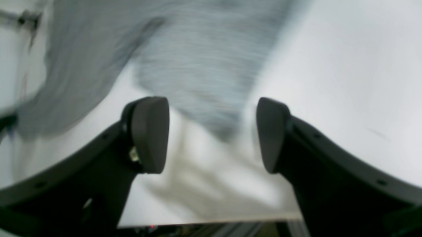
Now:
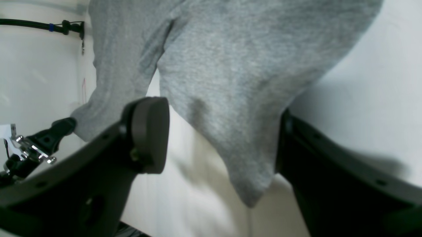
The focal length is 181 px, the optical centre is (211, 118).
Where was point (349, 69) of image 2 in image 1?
[283, 62]
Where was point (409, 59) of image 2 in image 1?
[311, 57]
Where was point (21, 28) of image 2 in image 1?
out of view
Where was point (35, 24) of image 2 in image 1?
out of view
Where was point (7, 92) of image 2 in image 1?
out of view
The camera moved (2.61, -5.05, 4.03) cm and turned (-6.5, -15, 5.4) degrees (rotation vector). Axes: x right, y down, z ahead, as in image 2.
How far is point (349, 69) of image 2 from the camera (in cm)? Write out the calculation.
In image 1: (283, 62)
Lens distortion: small
Corrected for the turn = (283, 62) rotated by (6.5, 15, -5.4) degrees = (343, 17)
Parallax in y = 17 - 69 = -52 px
Pixels from centre = 17 - 118 = -101 px
Depth = (focal length * move down - pixels from centre * move ahead) / parallax = (181 * (-5.05) - (-101) * 4.03) / (-52) = (-914.05 - (-407.03)) / (-52) = -507.02 / (-52) = 9.8 cm
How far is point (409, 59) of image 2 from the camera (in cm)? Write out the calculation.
In image 1: (311, 57)
Lens distortion: too large to triangulate
Depth by eye ~ 7.8 cm
